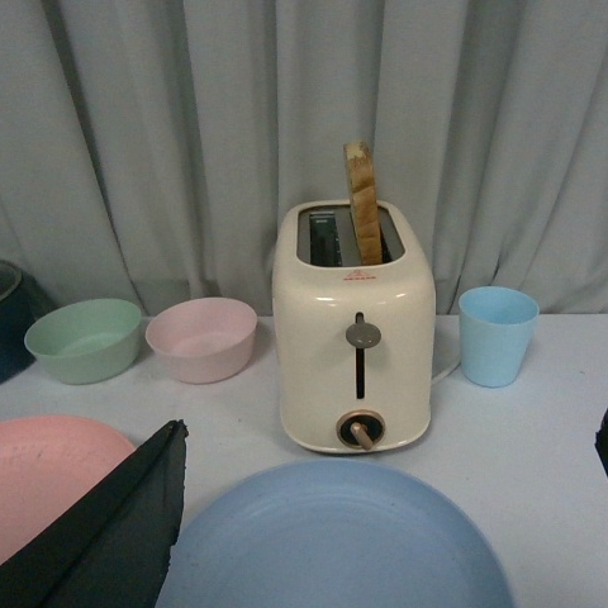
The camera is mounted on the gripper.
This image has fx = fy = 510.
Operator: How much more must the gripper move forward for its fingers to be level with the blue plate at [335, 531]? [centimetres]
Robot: 15.9cm in the pointing direction.
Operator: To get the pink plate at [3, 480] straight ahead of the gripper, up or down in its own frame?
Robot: The gripper should go down.
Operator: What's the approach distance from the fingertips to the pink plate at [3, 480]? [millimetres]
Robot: Still 206mm.
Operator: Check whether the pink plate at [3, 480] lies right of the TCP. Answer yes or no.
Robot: no
